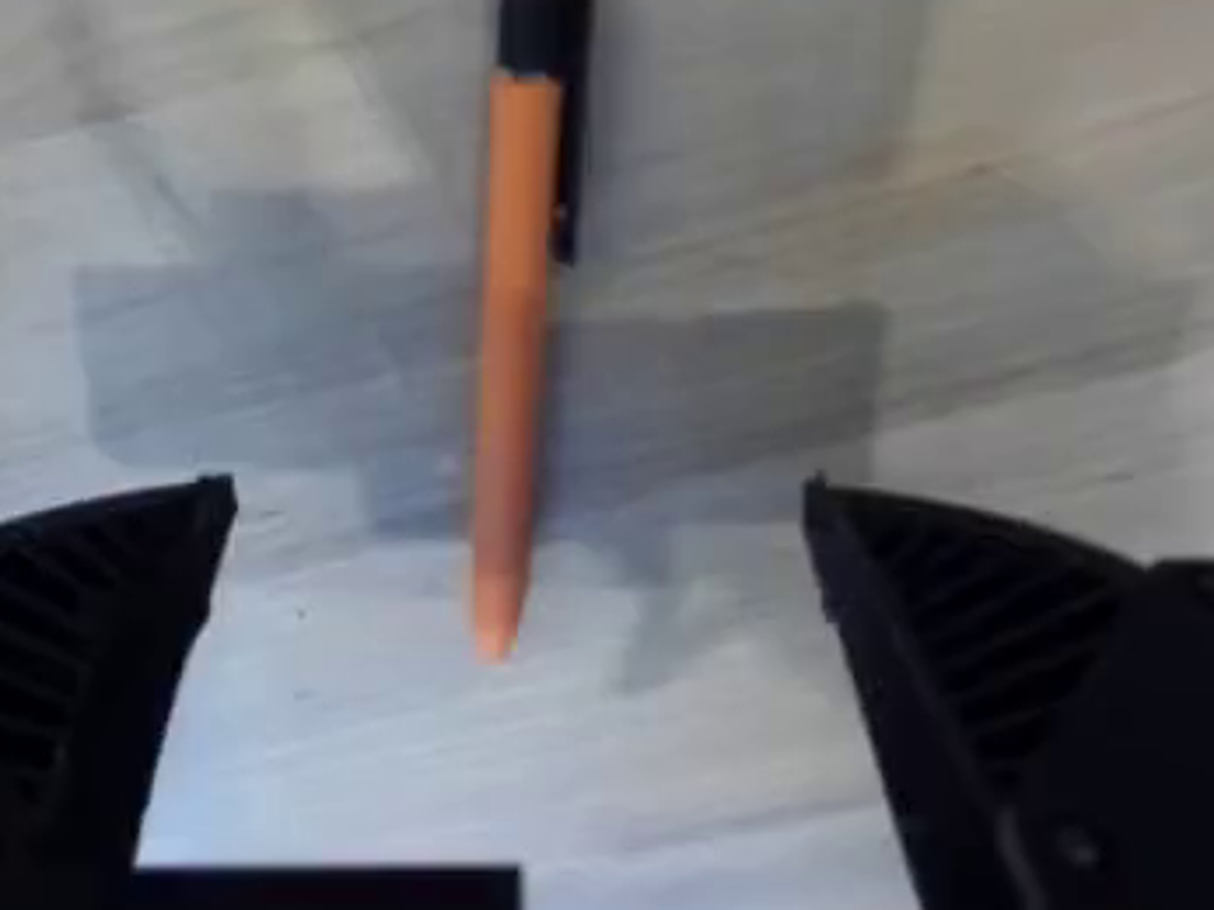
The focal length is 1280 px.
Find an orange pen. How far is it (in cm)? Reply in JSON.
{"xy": [533, 173], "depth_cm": 19.8}
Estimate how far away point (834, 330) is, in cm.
21.9
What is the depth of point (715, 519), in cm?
23.7
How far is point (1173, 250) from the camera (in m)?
0.210
